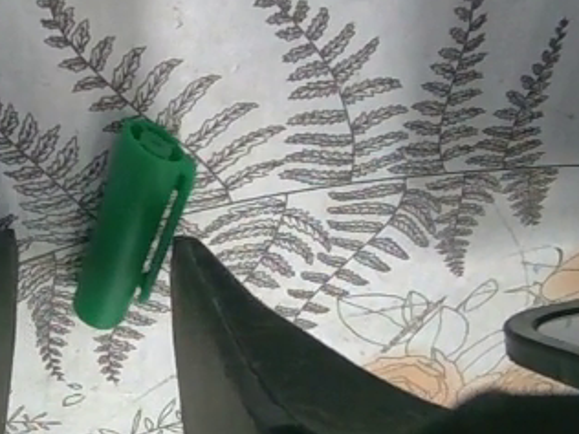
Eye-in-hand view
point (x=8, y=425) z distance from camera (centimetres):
17
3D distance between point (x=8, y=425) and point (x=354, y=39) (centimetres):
11
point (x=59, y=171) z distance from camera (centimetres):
14
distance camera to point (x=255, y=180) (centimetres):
16
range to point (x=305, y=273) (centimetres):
17
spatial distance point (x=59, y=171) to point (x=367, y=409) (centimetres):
8
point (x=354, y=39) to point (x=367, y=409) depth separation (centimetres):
7
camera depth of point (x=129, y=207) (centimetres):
14
